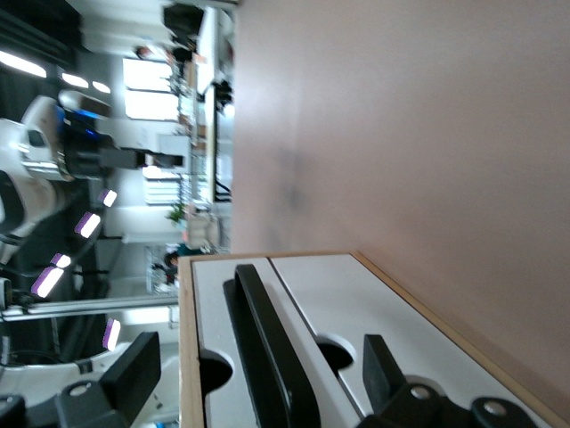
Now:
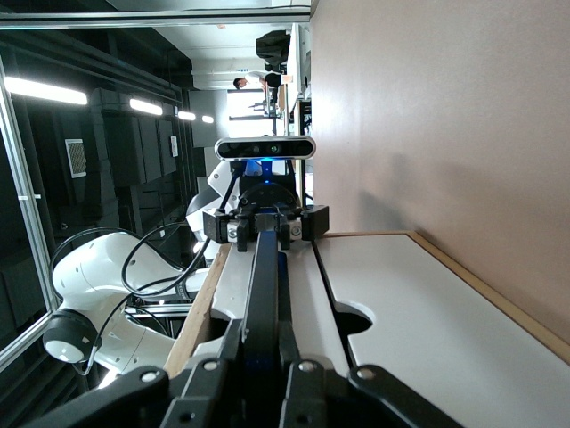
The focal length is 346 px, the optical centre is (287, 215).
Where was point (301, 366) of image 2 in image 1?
on the gripper
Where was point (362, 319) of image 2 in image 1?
[340, 350]
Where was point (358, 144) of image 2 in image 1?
[292, 153]
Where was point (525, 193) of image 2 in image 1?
[467, 241]
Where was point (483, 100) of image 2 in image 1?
[433, 154]
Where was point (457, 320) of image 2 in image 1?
[417, 347]
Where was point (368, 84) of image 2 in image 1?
[307, 98]
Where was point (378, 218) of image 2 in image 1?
[313, 228]
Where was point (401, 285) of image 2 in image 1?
[363, 312]
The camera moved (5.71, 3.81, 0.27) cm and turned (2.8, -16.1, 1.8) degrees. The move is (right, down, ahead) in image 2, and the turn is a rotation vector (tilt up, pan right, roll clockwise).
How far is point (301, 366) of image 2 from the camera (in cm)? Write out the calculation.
Match in image 1: it moves with the camera, so can't triangulate
Depth by eye ~ 11.7 cm
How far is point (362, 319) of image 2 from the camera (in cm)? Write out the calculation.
Match in image 1: (340, 350)
Lens distortion: small
Without the rotation = (340, 350) rotated by (-2.8, 16.1, -1.8) degrees = (455, 380)
Parallax in x = 455 - 362 = 93 px
Pixels from centre = 455 - 287 = 168 px
Depth = (focal length * move right - pixels from centre * move ahead) / parallax = (346 * 5.71 - 168 * 0.27) / 93 = (1975.66 - 45.36) / 93 = 1930.3 / 93 = 20.8 cm
